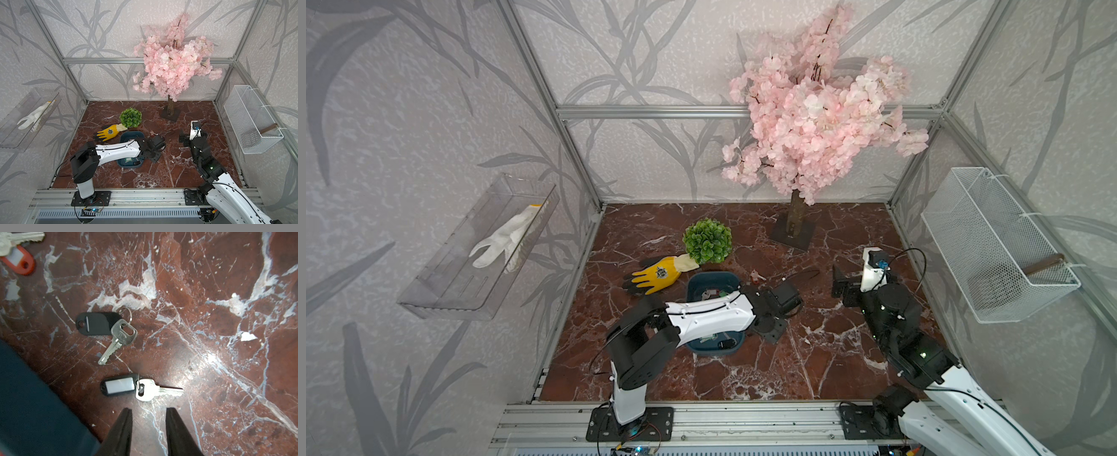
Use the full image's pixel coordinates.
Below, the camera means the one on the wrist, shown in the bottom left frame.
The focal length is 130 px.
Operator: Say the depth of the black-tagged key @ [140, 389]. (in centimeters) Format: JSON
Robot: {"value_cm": 13.7}
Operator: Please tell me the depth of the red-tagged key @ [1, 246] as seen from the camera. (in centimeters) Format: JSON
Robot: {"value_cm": 11.8}
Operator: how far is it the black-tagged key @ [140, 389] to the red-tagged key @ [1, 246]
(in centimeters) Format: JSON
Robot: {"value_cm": 18.7}
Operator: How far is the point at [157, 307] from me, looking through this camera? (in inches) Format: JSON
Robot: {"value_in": 5.1}
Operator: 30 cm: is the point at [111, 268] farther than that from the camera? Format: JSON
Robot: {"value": false}
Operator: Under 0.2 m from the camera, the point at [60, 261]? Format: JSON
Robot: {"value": true}
